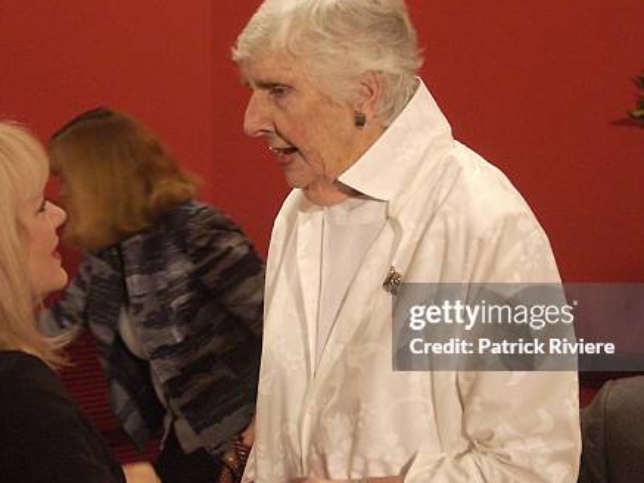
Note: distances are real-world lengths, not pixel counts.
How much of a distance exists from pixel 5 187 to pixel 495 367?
576 millimetres

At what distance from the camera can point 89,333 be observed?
3.09 metres

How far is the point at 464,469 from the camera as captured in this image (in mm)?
1375

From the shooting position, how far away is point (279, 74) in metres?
1.50

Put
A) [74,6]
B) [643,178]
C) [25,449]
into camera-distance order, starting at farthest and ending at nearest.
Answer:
[74,6] → [643,178] → [25,449]

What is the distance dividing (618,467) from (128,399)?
1.24 metres

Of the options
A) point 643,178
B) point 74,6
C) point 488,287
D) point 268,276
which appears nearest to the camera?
point 488,287

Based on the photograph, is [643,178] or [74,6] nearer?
[643,178]

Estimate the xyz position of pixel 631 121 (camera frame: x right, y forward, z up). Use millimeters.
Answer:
(638, 2482, 248)

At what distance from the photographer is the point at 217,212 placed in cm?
258

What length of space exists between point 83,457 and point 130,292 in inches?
57.7

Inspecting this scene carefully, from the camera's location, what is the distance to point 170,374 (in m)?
2.56

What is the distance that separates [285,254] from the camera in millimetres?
1642

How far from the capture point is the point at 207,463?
2554 mm

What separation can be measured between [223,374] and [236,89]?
3.42 ft

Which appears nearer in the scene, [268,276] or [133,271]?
[268,276]

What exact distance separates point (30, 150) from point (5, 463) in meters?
0.34

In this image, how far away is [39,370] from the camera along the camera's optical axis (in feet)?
3.81

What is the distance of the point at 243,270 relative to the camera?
251cm

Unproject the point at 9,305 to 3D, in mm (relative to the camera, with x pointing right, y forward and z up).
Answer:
(-318, 1223, -65)

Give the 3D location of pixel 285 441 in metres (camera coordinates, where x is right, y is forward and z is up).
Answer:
(-0.05, 1.55, -0.26)

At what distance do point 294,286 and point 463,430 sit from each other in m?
0.32

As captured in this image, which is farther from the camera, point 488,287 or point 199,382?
point 199,382
